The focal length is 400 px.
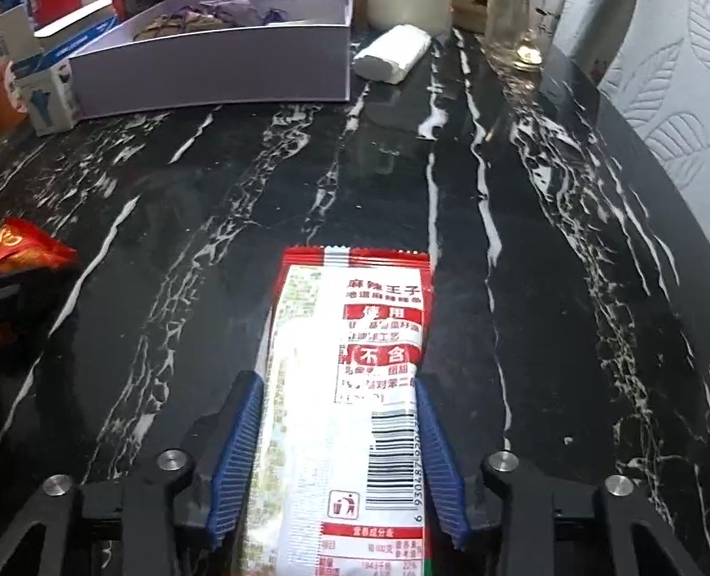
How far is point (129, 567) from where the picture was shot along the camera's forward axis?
0.151 ft

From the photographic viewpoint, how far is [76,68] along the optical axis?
218 mm

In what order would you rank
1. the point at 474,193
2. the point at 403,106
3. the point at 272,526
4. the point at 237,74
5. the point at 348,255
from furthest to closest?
the point at 403,106 > the point at 237,74 > the point at 474,193 > the point at 348,255 > the point at 272,526

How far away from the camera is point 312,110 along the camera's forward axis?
0.252 meters

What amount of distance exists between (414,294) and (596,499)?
0.303 feet

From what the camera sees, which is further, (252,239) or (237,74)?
(237,74)

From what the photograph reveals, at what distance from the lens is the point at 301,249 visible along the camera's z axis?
6.29 inches

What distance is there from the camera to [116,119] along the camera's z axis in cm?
24.9

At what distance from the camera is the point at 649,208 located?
21.1 centimetres

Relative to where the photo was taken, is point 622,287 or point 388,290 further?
point 622,287

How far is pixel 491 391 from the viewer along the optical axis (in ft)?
0.426

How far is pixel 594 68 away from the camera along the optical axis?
1.408 ft

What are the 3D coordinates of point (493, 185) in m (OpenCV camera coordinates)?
(0.076, -0.056, 0.206)

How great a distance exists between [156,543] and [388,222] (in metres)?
0.156

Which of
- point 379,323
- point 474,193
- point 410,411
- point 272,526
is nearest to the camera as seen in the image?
point 272,526

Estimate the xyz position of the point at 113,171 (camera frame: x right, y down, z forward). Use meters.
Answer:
(-0.145, -0.070, 0.204)

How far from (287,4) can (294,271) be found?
0.383 metres

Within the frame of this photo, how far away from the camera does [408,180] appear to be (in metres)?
0.204

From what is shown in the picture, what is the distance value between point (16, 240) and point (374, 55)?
27.4 centimetres

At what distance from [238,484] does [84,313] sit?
10.9 centimetres

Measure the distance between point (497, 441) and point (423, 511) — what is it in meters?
0.039

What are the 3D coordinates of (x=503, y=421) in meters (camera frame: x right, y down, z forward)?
(0.050, 0.045, 0.123)

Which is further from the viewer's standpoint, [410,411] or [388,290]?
[388,290]
